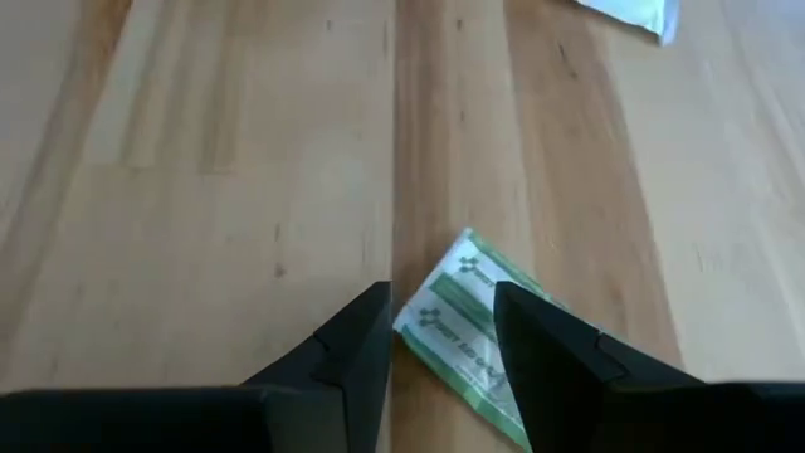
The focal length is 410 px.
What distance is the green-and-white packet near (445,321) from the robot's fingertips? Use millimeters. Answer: 7 millimeters
